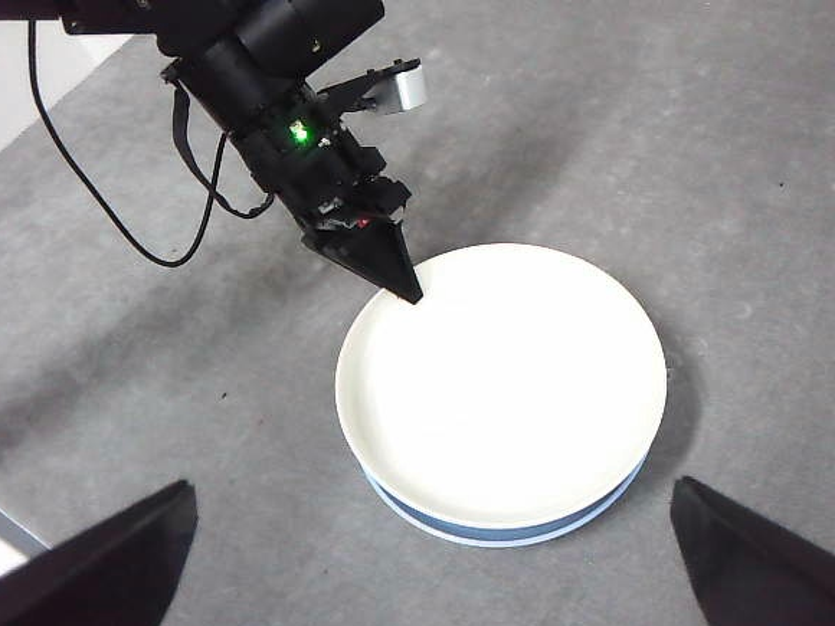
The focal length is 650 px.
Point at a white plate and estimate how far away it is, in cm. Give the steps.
Location: (500, 402)
Endpoints: (336, 387), (664, 387)
Size in pixels = 664 - 336 = 328 px
Real size ≈ 20.3 cm
Depth = focal length · real size / size in pixels = 650 · 20.3 / 328 = 40.2 cm
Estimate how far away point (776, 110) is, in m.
0.547
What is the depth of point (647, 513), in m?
0.388
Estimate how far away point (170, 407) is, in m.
0.501
